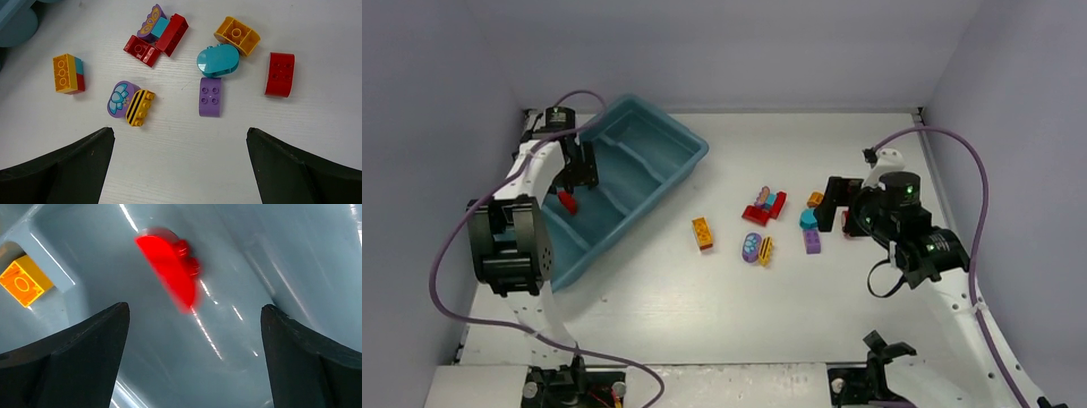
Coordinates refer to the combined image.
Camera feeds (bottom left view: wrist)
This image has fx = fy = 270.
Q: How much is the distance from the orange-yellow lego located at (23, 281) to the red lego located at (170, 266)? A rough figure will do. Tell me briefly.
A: Around 12 centimetres, point to point.
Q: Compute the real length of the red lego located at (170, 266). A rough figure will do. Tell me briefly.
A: It's about 6 centimetres long.
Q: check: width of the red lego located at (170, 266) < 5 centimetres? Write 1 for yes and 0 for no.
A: 1
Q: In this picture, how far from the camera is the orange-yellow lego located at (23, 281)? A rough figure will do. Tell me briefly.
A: That's 21 centimetres.
